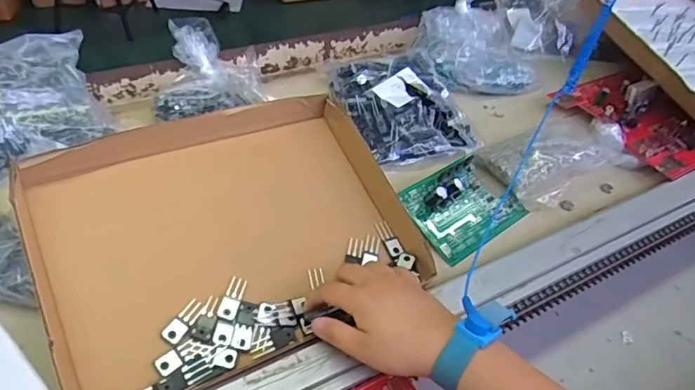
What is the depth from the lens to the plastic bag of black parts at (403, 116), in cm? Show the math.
Edges: (328, 71), (478, 144)
Actual span across the line of sight: about 21.8 cm
Span in pixels = sqrt((478 - 328)^2 + (144 - 71)^2) = 167 px
Focal length: about 520 px
Depth = focal length * actual span / span in pixels = 520 * 21.8 / 167 = 67.9 cm
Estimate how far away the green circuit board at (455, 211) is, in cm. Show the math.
Edges: (437, 253), (514, 198)
Actual span across the line of sight: about 10.2 cm
Span in pixels = sqrt((514 - 437)^2 + (253 - 198)^2) = 95 px
Depth = focal length * actual span / span in pixels = 520 * 10.2 / 95 = 55.8 cm
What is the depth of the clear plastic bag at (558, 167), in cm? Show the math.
Edges: (490, 172), (618, 124)
Actual span across the line of sight: about 16.5 cm
Span in pixels = sqrt((618 - 490)^2 + (172 - 124)^2) = 137 px
Depth = focal length * actual span / span in pixels = 520 * 16.5 / 137 = 62.6 cm
